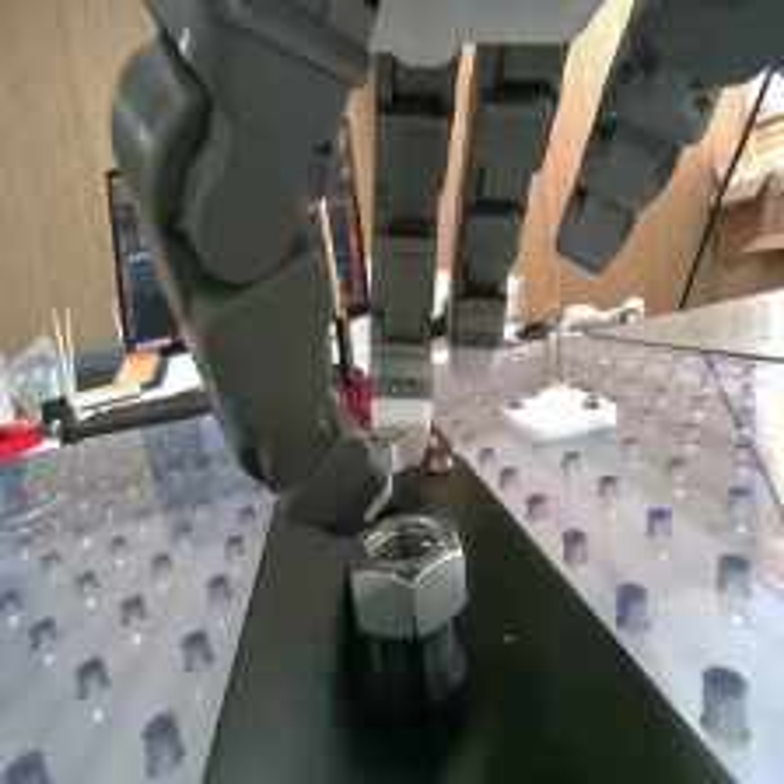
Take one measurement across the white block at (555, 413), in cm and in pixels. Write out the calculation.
Actual size ≈ 4.2 cm
Edges: (509, 425), (607, 401)
Size in pixels = √((607 − 509)² + (425 − 401)²) = 101 px
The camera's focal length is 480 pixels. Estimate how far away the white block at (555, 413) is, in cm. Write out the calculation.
Distance from the camera = focal length × actual size / size in pixels = 480 × 4.2 / 101 = 20.0 cm
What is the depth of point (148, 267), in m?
1.030
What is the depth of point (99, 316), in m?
2.522
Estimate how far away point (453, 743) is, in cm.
7.0
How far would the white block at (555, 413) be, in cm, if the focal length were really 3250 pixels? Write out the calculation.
Distance from the camera = focal length × actual size / size in pixels = 3250 × 4.2 / 101 = 135.1 cm
